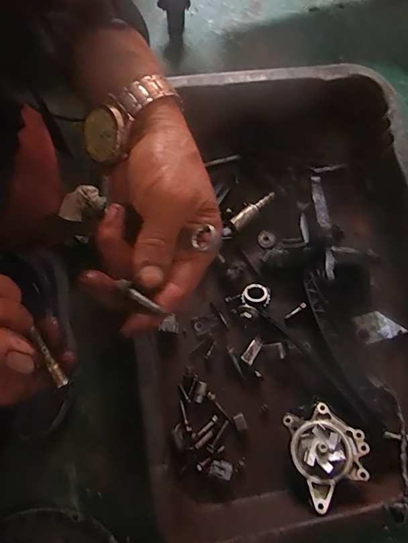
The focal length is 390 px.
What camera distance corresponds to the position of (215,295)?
62.3 centimetres

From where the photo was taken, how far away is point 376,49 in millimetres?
729

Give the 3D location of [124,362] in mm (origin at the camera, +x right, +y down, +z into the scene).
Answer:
(-122, 140, 606)

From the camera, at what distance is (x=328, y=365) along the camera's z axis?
57.2 cm

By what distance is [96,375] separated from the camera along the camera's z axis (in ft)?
1.969

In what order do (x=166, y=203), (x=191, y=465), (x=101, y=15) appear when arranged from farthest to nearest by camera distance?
(x=191, y=465) → (x=101, y=15) → (x=166, y=203)

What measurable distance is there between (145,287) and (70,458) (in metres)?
0.462

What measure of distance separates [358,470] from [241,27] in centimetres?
74.9

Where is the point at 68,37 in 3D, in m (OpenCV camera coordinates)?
(-0.084, -0.146, 0.246)

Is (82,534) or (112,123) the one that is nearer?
(112,123)

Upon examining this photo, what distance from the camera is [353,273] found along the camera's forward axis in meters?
0.600

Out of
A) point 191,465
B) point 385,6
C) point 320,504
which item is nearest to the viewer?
point 320,504

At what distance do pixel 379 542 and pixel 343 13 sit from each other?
88.2 centimetres

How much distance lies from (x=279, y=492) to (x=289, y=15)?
81.3 centimetres

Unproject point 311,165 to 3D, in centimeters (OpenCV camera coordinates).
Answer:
(17.5, -17.3, 64.3)

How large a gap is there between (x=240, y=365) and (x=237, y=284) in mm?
125

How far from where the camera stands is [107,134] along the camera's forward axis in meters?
0.257

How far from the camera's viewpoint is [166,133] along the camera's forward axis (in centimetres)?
24.1

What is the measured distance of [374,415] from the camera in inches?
21.26

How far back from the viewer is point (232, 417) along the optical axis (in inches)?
22.75

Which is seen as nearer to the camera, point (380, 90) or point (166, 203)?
point (166, 203)

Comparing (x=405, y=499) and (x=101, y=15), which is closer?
(x=101, y=15)

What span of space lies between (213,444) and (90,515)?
7.35 inches
